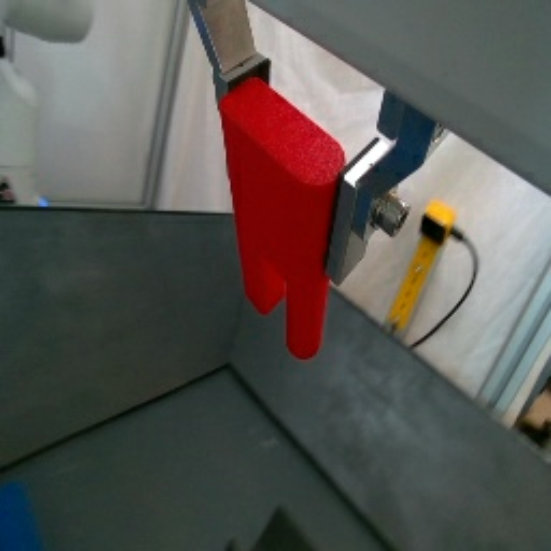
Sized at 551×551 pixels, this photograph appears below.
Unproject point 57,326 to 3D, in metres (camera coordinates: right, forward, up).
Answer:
(-0.252, 0.397, -0.043)

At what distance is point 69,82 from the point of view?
82.8 centimetres

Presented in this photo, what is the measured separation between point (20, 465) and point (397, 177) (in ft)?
1.420

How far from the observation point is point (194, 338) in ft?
1.797

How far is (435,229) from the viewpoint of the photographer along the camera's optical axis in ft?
1.759

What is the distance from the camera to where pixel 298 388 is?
0.554 m

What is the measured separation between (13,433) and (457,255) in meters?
0.664

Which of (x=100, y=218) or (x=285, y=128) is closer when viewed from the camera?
(x=285, y=128)

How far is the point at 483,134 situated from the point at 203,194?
92.4cm

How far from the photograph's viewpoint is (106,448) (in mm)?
406

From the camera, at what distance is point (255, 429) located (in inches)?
20.50

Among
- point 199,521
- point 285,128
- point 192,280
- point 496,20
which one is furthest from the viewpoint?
point 192,280

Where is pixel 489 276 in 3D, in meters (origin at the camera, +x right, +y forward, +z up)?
(0.368, 0.557, 0.001)

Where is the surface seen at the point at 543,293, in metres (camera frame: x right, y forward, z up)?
(0.410, 0.498, -0.018)

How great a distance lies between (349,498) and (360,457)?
0.150 feet

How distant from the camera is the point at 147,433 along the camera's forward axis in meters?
0.442

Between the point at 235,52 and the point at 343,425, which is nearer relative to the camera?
the point at 235,52

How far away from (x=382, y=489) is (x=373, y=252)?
1.079 feet

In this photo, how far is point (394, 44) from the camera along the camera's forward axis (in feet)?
0.225

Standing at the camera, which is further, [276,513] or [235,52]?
[276,513]

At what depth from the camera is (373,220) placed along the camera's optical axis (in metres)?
0.107

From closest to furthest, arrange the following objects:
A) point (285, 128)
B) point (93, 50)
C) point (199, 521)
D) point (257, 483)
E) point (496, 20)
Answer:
1. point (496, 20)
2. point (285, 128)
3. point (199, 521)
4. point (257, 483)
5. point (93, 50)

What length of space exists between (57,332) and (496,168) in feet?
2.209
